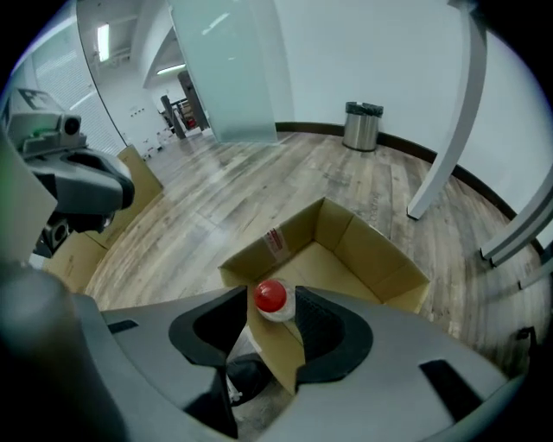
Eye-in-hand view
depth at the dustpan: not found
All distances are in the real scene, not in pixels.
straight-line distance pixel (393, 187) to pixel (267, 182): 61.4 cm
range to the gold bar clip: can't see any gold bar clip
